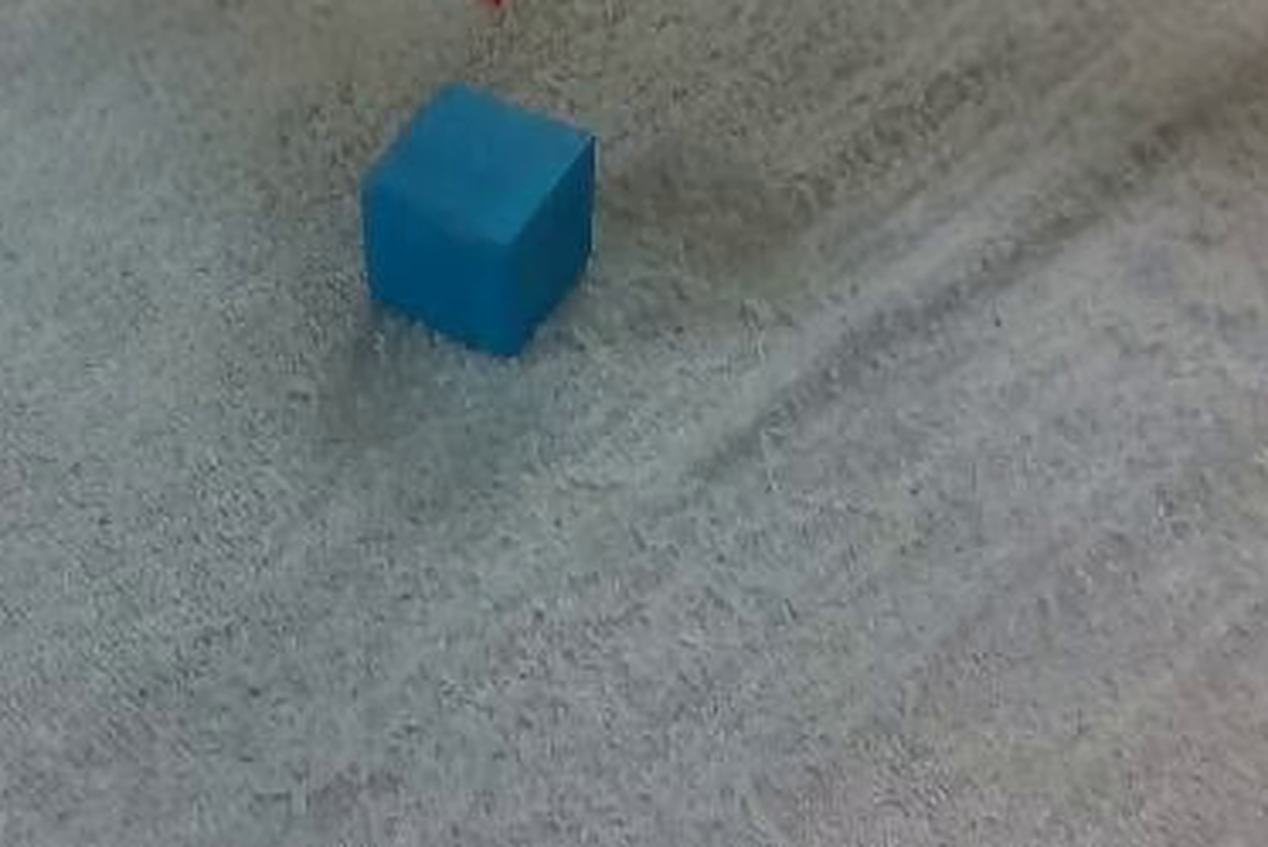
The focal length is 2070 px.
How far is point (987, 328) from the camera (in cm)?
48.8
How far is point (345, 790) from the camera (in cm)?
41.6
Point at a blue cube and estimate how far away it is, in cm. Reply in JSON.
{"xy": [477, 209], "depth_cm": 45.2}
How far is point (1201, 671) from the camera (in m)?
0.434
